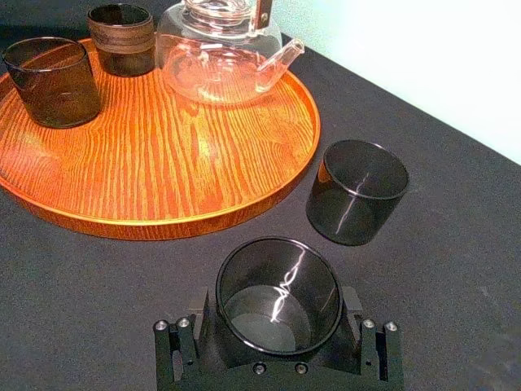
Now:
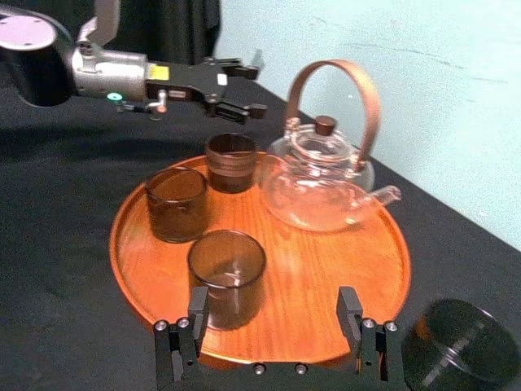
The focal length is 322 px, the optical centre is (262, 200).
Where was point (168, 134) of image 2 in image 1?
[48, 20]
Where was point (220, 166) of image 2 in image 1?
[108, 40]
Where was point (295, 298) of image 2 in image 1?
[202, 167]
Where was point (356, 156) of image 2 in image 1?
[256, 8]
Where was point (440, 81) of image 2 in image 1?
out of view
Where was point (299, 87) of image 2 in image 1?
out of view
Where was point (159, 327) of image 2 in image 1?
on the gripper
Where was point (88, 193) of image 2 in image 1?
out of view
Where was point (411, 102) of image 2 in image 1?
out of view
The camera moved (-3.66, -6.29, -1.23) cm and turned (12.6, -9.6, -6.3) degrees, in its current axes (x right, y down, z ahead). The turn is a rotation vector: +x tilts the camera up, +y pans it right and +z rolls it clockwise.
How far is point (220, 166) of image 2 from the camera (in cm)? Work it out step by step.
Same point in image 1: (108, 40)
Lens distortion: small
With the camera's turn undone = (108, 40) rotated by (-12.6, 9.6, 6.3) degrees = (191, 116)
Parallax in y = 116 - 166 = -50 px
Pixels from centre = 116 - 200 = -84 px
Depth = (focal length * move down - pixels from centre * move ahead) / parallax = (322 * (-6.29) - (-84) * (-1.23)) / (-50) = (-2025.38 - 103.32) / (-50) = -2128.7 / (-50) = 42.6 cm
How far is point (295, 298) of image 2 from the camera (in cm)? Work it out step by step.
Same point in image 1: (202, 167)
Lens distortion: small
With the camera's turn undone = (202, 167) rotated by (-12.6, 9.6, 6.3) degrees = (257, 235)
Parallax in y = 235 - 298 = -63 px
Pixels from centre = 235 - 200 = 35 px
Depth = (focal length * move down - pixels from centre * move ahead) / parallax = (322 * (-6.29) - 35 * (-1.23)) / (-63) = (-2025.38 - (-43.05)) / (-63) = -1982.33 / (-63) = 31.5 cm
